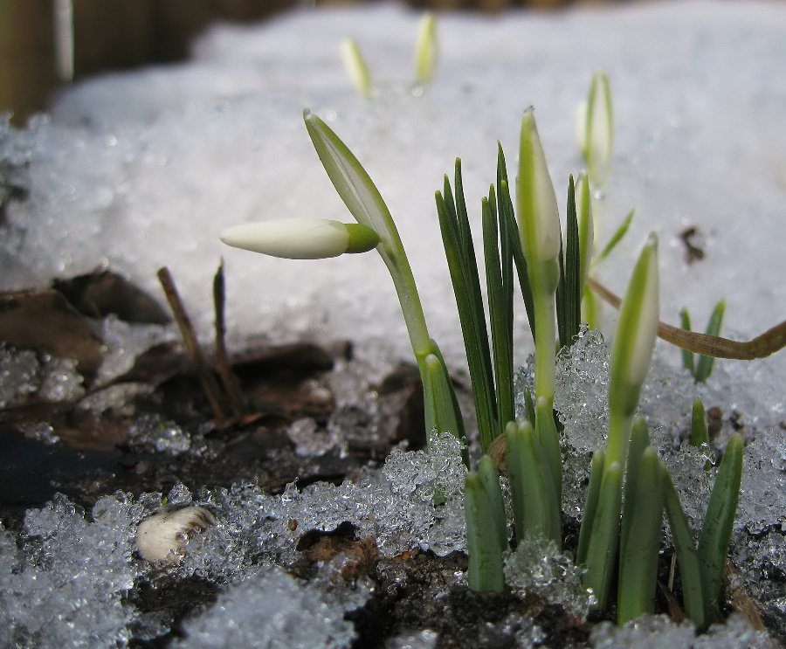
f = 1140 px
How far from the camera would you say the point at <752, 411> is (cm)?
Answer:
Roughly 23.3 cm
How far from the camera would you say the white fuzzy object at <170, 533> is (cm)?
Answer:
Roughly 19.6 cm
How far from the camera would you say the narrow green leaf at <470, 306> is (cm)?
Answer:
Roughly 19.4 cm
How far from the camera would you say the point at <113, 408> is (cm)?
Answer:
Roughly 24.6 cm
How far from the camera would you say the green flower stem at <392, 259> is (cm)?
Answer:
Roughly 18.9 cm
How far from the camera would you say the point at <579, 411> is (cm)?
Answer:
Roughly 19.7 cm
